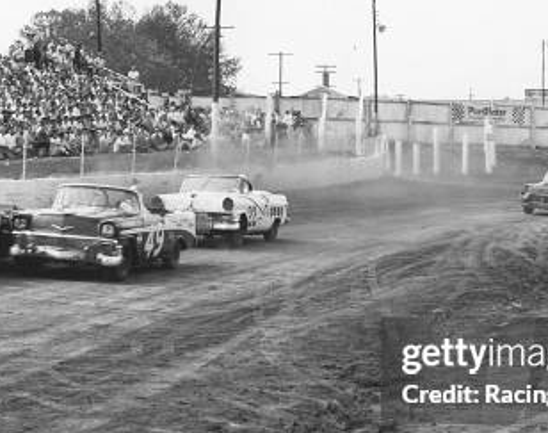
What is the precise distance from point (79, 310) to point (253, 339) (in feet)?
9.27

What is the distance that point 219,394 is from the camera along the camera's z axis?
1173 cm

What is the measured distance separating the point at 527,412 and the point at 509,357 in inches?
112

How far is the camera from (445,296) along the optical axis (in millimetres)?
19089

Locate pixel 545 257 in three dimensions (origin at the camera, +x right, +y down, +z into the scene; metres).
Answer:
(4.74, 0.72, 25.44)

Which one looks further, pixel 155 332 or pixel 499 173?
pixel 499 173

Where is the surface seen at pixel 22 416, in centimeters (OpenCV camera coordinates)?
(-184, 146, 1065)

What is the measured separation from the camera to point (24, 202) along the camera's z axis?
29081 millimetres

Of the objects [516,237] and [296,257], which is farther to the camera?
[516,237]

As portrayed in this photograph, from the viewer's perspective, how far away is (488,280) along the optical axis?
2110 cm

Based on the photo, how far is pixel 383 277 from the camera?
2130 centimetres

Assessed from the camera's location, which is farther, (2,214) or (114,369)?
(2,214)

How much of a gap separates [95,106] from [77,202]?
27478 millimetres

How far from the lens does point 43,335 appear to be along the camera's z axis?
1478cm

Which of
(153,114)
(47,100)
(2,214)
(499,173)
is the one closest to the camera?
(2,214)

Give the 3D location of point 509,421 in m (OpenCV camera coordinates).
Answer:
(1.71, 1.49, 10.57)

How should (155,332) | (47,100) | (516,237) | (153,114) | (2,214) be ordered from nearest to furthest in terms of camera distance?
(155,332) < (2,214) < (516,237) < (47,100) < (153,114)

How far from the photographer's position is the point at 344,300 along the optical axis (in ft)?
60.4

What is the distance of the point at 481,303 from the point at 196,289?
381 centimetres

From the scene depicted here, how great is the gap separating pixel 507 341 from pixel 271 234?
13057mm

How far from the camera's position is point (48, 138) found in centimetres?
4221

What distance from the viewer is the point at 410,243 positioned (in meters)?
27.3

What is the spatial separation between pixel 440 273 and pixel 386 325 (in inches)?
226
